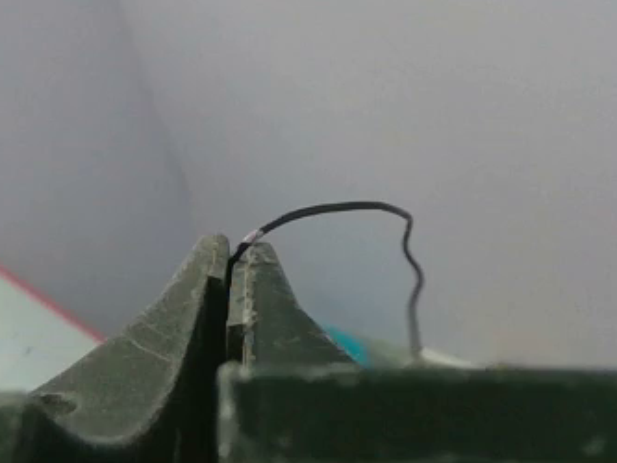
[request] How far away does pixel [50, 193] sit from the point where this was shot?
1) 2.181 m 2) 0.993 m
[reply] 2) 0.993 m
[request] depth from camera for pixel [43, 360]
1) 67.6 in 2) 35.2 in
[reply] 2) 35.2 in
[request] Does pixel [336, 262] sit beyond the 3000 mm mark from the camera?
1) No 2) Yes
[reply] 1) No
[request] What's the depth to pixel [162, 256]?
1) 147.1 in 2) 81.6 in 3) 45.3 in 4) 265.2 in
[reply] 3) 45.3 in
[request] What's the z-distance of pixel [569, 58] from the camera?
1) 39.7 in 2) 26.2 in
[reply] 2) 26.2 in
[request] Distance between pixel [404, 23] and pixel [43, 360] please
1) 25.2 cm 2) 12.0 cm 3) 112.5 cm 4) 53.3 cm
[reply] 4) 53.3 cm
